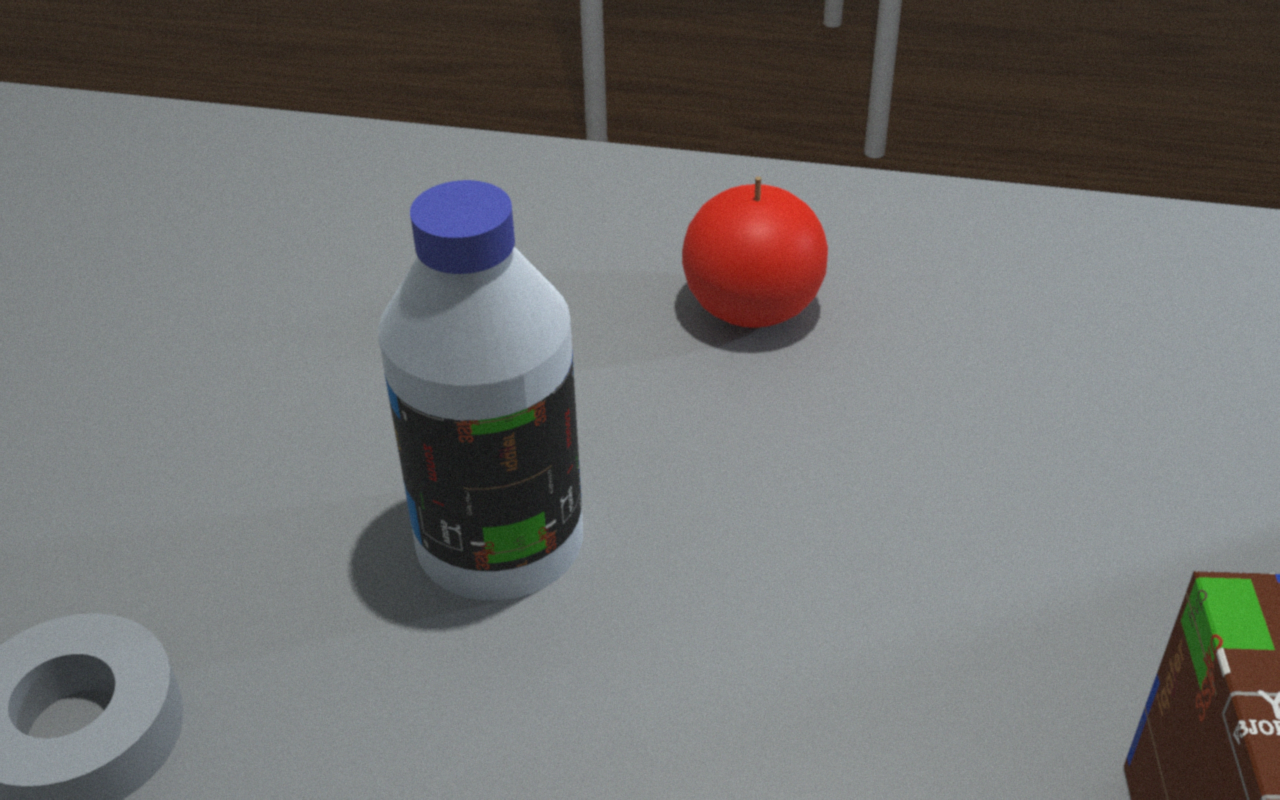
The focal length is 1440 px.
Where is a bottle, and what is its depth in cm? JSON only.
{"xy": [483, 401], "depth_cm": 43.5}
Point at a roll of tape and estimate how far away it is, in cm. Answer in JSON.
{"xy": [113, 737], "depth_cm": 43.3}
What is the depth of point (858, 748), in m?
0.45
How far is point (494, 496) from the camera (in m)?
0.46
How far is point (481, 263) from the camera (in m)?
0.42
